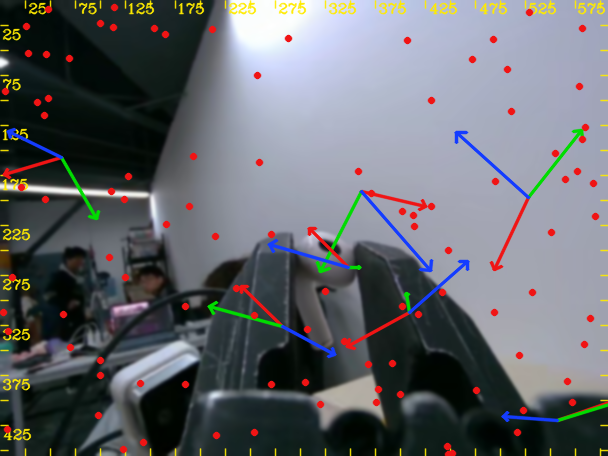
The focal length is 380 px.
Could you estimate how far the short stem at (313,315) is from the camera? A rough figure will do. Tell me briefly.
Maybe 12 centimeters.
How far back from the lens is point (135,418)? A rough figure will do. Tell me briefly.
19 centimeters, roughly.
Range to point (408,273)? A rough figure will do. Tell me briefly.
It's roughly 7 centimeters from the lens.
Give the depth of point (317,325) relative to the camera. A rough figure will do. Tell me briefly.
Somewhere near 12 centimeters.
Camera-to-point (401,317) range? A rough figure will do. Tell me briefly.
I'd estimate 7 centimeters.
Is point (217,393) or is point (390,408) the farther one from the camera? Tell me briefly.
Point (390,408) is further away.
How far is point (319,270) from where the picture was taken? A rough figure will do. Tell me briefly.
I'd say 10 centimeters.
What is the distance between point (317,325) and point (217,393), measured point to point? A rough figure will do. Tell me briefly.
Just about 7 centimeters.
